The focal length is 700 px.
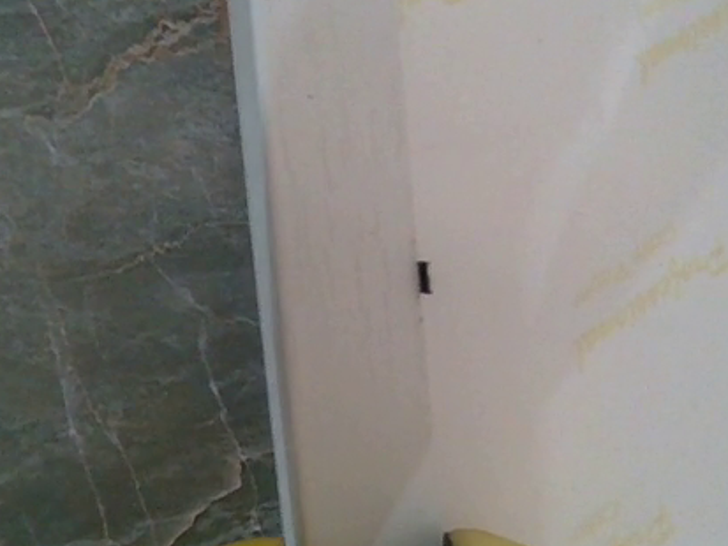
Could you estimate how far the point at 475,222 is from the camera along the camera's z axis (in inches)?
4.34

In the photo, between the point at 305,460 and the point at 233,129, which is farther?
the point at 233,129

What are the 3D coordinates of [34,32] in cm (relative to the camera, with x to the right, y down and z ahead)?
(-4.7, -3.4, 10.0)

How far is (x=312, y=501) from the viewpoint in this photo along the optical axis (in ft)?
0.28

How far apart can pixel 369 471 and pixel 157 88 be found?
6.4 cm

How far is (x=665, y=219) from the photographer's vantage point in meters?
0.12

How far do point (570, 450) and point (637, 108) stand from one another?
58 mm

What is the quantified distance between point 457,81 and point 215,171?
0.04 m

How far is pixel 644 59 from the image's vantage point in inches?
4.67

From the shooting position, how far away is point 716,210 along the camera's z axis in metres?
0.12

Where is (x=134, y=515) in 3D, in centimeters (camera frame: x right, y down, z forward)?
(-3.5, 3.7, 10.4)

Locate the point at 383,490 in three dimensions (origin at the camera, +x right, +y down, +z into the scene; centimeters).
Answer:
(0.3, 2.9, 9.2)

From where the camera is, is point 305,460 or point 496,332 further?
point 496,332

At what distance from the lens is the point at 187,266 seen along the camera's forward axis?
105 millimetres

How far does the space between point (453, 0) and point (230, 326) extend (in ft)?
0.20

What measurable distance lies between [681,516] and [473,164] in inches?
2.88

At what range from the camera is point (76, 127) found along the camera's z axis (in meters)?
0.10

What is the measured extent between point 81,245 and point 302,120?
0.130ft

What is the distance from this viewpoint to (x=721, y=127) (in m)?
0.12

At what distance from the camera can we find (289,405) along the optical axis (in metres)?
0.09
